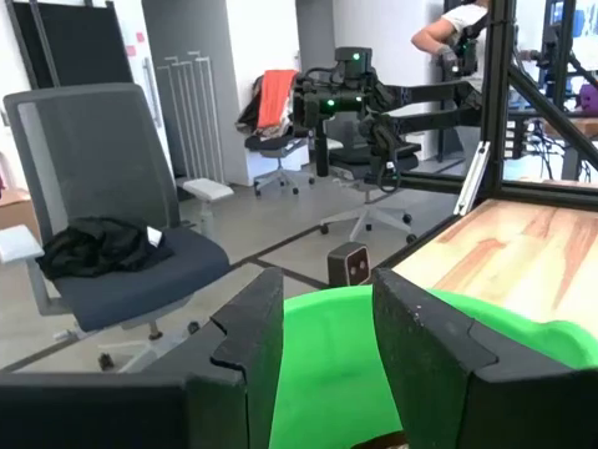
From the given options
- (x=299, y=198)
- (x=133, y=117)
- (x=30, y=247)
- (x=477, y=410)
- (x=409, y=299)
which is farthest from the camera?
(x=299, y=198)

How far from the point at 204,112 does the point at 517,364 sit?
451.9 cm

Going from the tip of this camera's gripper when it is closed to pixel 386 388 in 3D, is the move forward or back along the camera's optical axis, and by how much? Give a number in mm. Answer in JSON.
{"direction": "forward", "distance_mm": 119}

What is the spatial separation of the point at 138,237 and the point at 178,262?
0.138m

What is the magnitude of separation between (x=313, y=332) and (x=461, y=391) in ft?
0.519

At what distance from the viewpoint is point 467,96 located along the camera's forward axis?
931 millimetres

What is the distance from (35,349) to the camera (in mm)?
1777

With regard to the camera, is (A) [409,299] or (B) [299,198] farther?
(B) [299,198]

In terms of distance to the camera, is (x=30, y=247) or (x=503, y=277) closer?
(x=503, y=277)

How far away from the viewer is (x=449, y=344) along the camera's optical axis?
6.7 centimetres

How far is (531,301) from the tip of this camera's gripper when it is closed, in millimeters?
368

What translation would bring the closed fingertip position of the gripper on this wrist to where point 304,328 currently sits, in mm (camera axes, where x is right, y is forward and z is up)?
(-8, 106, -37)

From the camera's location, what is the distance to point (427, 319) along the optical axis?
77 mm

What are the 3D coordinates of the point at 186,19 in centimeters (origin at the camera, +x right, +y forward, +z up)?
(-112.3, 402.0, 204.3)

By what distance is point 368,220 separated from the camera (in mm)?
3052

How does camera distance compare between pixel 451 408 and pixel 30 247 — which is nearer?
pixel 451 408

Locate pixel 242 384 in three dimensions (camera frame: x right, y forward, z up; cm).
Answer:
(-0.8, 5.6, -2.2)

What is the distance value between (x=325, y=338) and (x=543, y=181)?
76.0 centimetres

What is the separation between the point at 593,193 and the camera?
69.9cm

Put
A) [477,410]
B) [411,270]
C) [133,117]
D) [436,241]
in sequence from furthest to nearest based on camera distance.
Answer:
[133,117] > [436,241] > [411,270] > [477,410]

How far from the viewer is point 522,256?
0.494 metres

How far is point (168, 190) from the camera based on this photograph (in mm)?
1352

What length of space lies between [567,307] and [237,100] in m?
3.972

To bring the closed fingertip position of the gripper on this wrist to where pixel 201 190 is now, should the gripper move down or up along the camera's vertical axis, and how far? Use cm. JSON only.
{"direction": "up", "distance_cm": 12.9}

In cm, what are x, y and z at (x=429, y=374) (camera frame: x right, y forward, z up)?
(2.4, 7.4, -2.8)

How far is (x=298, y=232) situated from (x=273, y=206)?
0.716 m

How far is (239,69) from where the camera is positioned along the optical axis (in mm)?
3942
